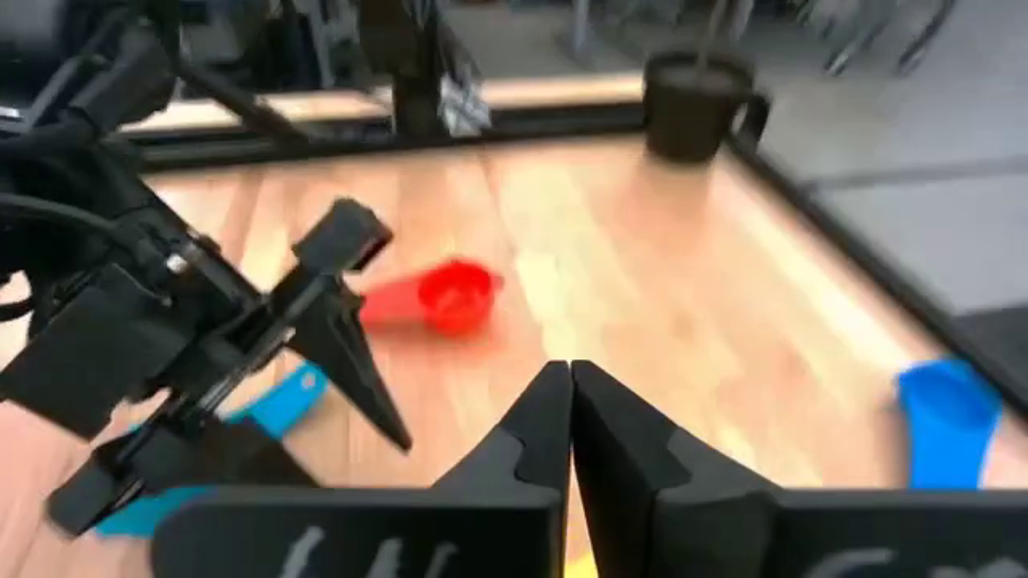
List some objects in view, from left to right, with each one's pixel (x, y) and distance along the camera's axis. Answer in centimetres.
- red measuring scoop: [453, 297], 39.7 cm
- black mug: [689, 113], 53.5 cm
- blue plastic utensil: [953, 415], 32.6 cm

